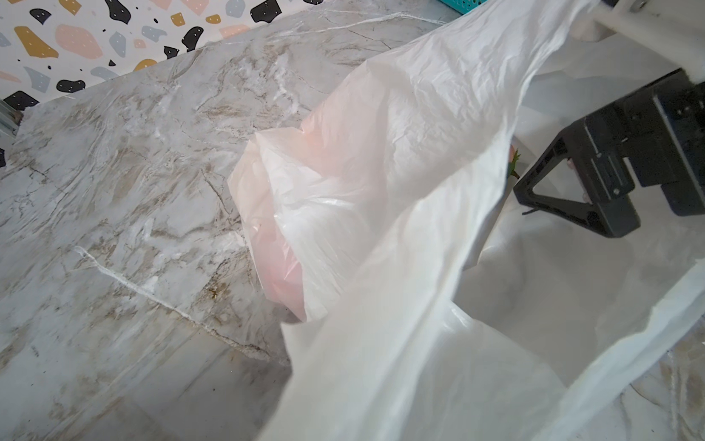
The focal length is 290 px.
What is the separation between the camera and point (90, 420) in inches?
9.64

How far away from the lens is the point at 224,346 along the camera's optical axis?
267mm

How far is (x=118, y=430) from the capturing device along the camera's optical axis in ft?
0.787

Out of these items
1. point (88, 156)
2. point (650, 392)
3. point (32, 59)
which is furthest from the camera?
point (32, 59)

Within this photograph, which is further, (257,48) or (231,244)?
(257,48)

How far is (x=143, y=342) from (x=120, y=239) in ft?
0.445

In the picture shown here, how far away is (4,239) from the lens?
350 millimetres

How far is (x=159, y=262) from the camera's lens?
314 millimetres

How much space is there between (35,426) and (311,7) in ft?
2.305

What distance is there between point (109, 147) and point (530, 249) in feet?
1.874

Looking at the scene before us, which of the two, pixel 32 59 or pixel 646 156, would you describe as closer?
pixel 646 156

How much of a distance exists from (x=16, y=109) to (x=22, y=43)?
0.134 m

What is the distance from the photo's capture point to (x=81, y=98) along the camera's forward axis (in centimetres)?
48.2

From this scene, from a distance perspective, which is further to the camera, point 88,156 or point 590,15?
point 88,156

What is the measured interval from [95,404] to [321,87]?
1.434 ft

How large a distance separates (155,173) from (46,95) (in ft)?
1.216

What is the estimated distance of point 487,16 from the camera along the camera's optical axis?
0.180 metres

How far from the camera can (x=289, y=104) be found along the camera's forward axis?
1.371 feet

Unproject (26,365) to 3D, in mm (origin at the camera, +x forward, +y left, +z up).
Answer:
(271, 344, -142)

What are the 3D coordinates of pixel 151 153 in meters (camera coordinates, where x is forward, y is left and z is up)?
(0.399, 0.298, 0.092)

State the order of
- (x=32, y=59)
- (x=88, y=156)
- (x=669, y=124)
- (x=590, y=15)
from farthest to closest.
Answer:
(x=32, y=59), (x=88, y=156), (x=590, y=15), (x=669, y=124)

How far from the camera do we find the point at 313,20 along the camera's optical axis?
51.7cm

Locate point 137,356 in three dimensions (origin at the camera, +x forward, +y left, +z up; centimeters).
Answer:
(26.8, 21.6, -12.7)
